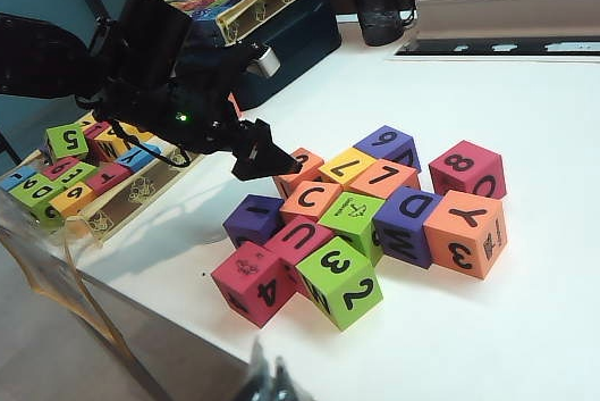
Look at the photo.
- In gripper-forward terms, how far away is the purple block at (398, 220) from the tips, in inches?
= 12.5
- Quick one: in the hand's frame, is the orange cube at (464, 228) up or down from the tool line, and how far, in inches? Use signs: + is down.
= +7.3
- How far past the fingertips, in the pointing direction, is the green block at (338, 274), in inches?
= 10.6
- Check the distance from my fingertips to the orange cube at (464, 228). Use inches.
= 14.4
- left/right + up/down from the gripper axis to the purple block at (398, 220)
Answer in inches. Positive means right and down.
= (+3.0, +7.9)
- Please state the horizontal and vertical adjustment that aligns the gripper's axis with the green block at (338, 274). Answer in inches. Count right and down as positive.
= (+0.8, +8.7)
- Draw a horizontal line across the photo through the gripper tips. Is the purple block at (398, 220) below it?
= no
